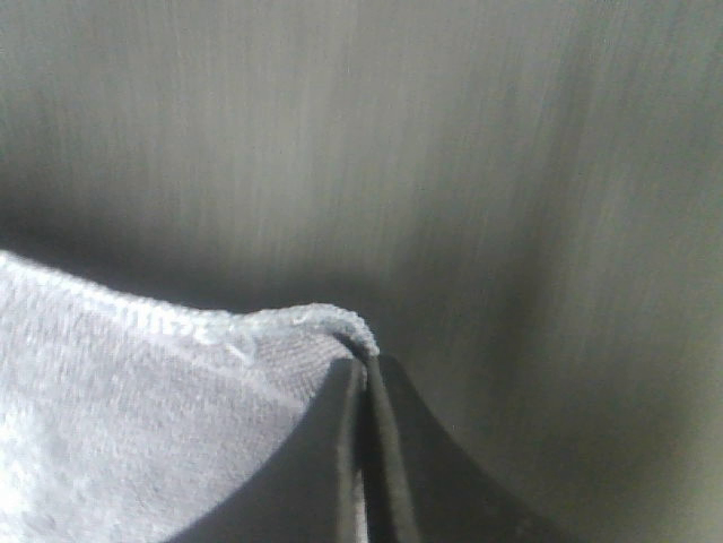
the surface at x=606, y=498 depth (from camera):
187 mm
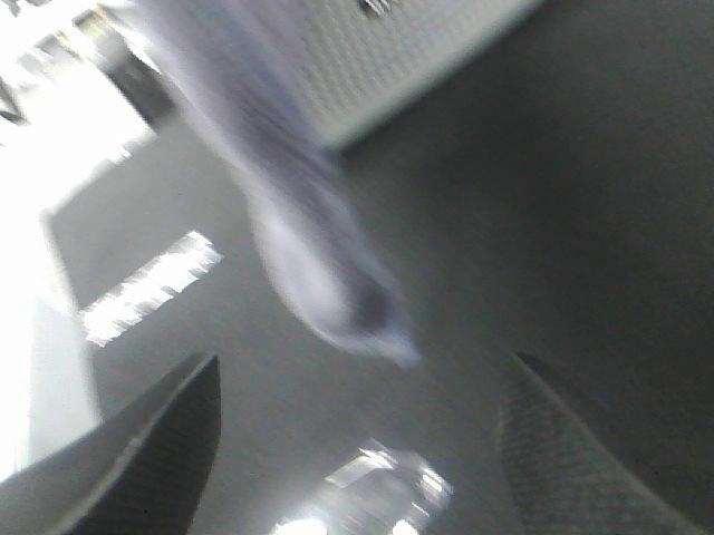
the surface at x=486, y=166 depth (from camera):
397 mm
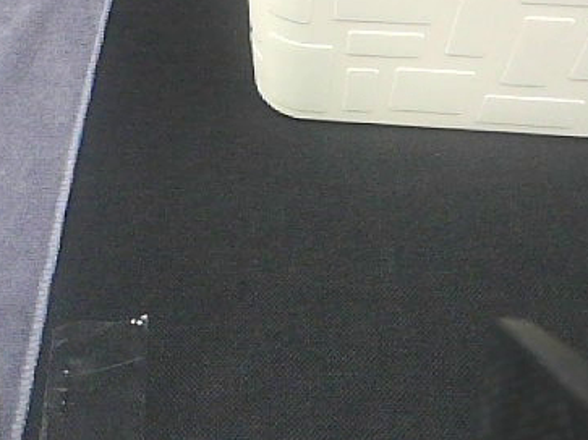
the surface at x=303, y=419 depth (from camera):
364 mm
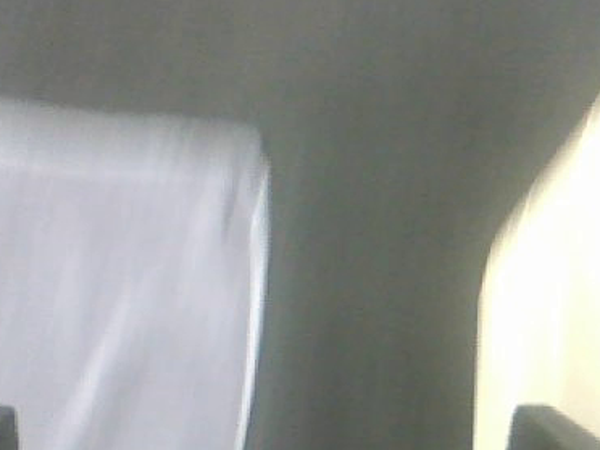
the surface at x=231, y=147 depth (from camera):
435 mm
